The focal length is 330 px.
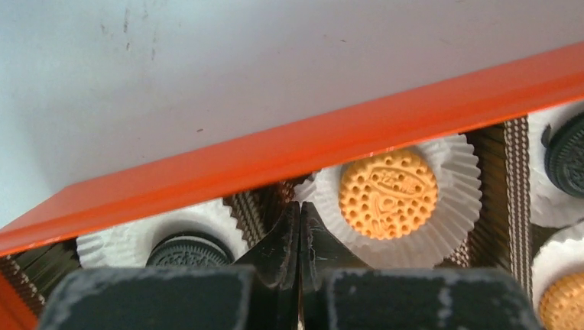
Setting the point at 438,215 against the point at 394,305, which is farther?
the point at 438,215

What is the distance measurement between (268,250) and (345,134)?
0.05m

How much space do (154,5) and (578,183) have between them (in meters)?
0.22

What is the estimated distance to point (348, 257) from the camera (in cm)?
8.5

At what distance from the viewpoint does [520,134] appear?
0.13 m

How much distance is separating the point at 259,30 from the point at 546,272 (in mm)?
207

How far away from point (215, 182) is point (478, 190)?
12.8 cm

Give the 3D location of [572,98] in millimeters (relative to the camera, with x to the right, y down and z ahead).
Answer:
(91, -22, 102)

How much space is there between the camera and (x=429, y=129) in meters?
0.10

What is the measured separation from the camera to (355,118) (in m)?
0.14

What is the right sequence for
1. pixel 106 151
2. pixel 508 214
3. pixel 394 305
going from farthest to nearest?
pixel 106 151
pixel 508 214
pixel 394 305

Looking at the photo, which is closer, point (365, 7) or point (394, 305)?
point (394, 305)

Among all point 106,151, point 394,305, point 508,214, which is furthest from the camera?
point 106,151

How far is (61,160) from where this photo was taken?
0.17 metres

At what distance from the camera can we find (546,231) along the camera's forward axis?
17.0 centimetres

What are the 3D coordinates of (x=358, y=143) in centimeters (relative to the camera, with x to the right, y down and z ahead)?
(2.2, -0.7, 10.8)

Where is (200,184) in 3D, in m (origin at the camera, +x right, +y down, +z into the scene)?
(-0.032, 0.007, 0.117)

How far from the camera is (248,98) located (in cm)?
15.7

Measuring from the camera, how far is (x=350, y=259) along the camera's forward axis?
0.274ft

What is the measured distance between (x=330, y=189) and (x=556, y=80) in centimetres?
9.9

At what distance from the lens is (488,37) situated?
5.79 inches

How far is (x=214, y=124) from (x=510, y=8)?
0.14 meters

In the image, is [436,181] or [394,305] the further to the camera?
[436,181]
